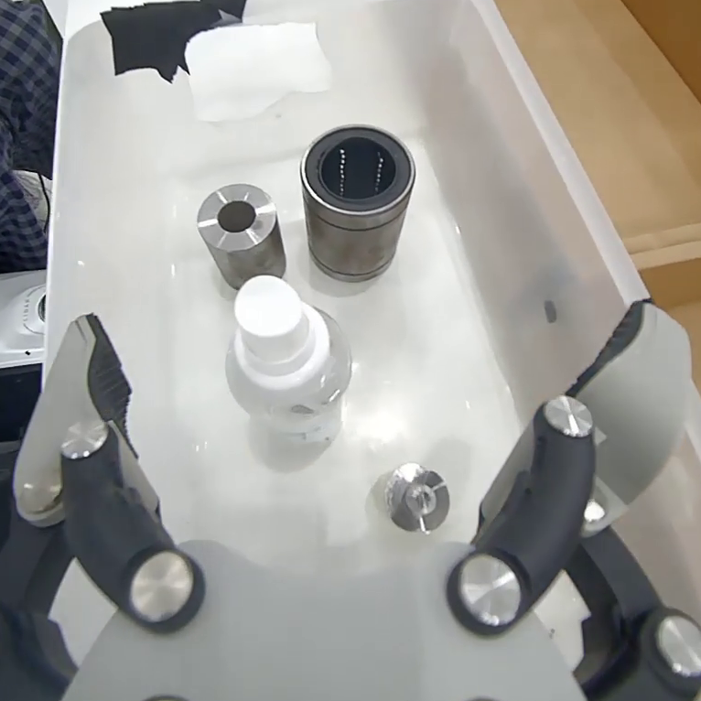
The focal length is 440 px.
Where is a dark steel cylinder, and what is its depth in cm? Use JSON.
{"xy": [358, 172], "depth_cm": 21.6}
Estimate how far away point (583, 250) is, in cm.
15.6
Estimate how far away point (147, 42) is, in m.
0.202
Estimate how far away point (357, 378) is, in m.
0.228
